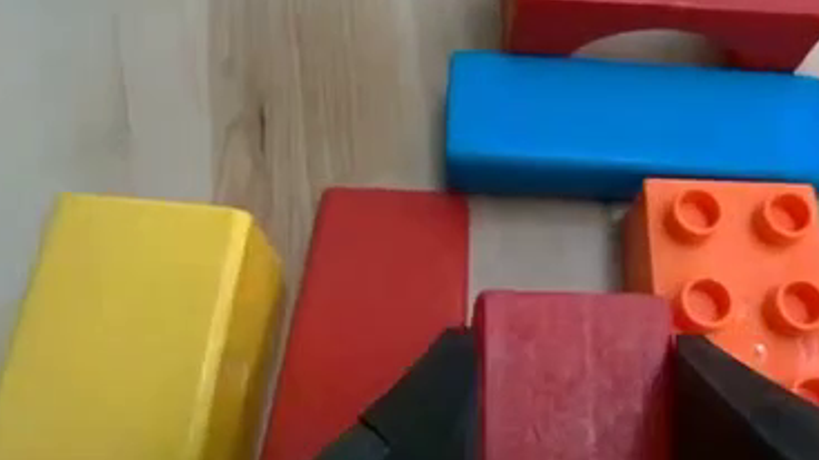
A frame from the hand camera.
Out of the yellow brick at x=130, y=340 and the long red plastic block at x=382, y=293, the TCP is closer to the long red plastic block.
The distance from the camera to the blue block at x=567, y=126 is 13 cm.
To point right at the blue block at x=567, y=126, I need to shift 0 cm left and 3 cm up.
